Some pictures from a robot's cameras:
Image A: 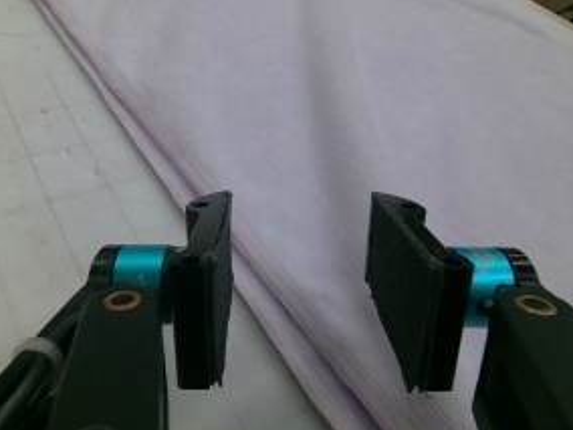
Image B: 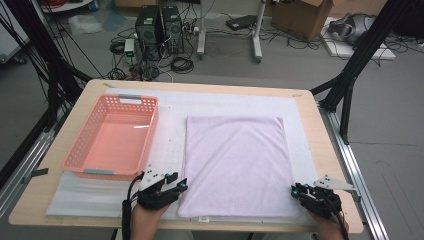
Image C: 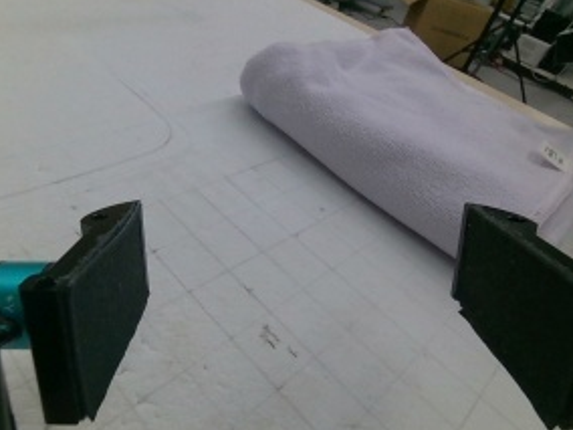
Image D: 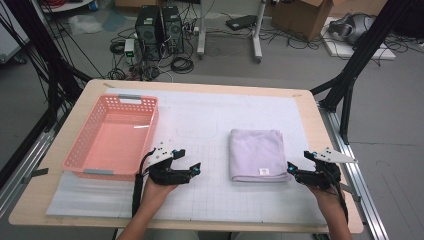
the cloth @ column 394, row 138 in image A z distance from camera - 22.0 cm
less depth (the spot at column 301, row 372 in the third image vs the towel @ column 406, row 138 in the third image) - the spot at column 301, row 372 in the third image
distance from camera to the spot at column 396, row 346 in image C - 17.1 cm
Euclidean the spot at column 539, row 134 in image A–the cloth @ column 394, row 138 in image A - 10.5 cm
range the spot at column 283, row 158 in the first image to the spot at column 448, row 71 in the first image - 16.4 cm
